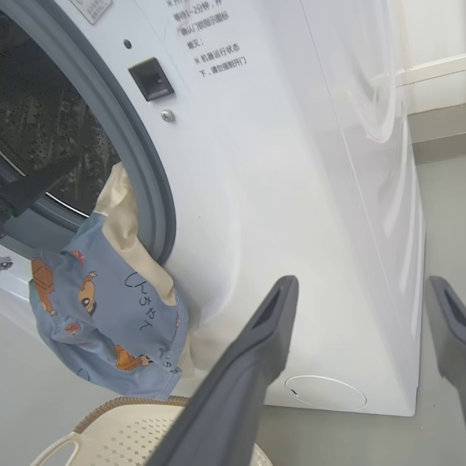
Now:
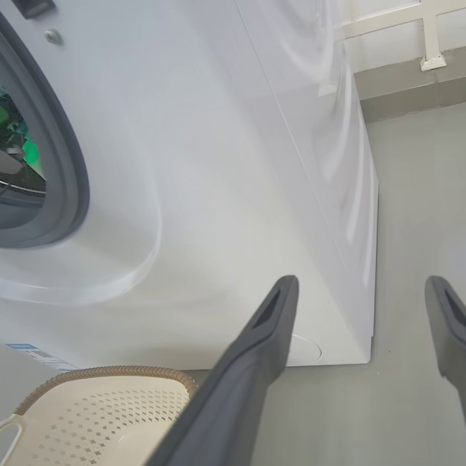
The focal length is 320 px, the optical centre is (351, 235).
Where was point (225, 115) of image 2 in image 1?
[313, 191]
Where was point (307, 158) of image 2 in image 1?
[373, 220]
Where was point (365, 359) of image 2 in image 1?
[411, 412]
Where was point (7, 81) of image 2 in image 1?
[122, 147]
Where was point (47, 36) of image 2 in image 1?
[163, 115]
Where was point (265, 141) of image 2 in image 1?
[344, 213]
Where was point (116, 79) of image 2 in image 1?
[222, 157]
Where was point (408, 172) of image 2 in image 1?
[456, 217]
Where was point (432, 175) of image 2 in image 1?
out of view
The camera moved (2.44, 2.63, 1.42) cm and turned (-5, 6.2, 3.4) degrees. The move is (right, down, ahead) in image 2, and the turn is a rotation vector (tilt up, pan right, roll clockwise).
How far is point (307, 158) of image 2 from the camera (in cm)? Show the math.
In image 1: (373, 220)
Lens distortion: small
Corrected for the turn = (373, 220) rotated by (5, -6.2, -3.4) degrees = (337, 192)
Parallax in y = 192 - 158 = 34 px
Pixels from centre = 192 - 235 = -43 px
Depth = (focal length * move down - pixels from centre * move ahead) / parallax = (320 * 2.63 - (-43) * 1.42) / 34 = (841.6 - (-61.06)) / 34 = 902.66 / 34 = 26.5 cm
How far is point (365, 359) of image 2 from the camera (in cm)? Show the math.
In image 1: (411, 412)
Lens distortion: small
Corrected for the turn = (411, 412) rotated by (5, -6.2, -3.4) degrees = (383, 372)
Parallax in x = 383 - 365 = 18 px
Pixels from centre = 383 - 351 = 32 px
Depth = (focal length * move right - pixels from centre * move ahead) / parallax = (320 * 2.44 - 32 * 1.42) / 18 = (780.8 - 45.44) / 18 = 735.36 / 18 = 40.9 cm
